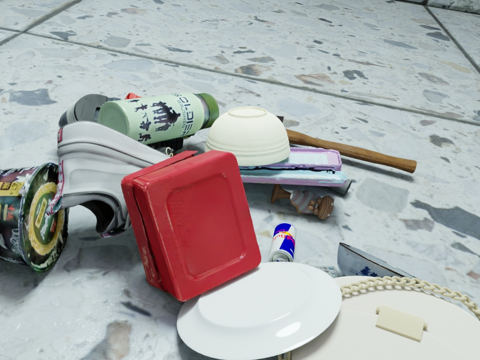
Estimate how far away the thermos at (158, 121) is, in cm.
77.2
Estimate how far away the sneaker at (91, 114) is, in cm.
82.5
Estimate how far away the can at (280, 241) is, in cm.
65.0
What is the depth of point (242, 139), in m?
0.766
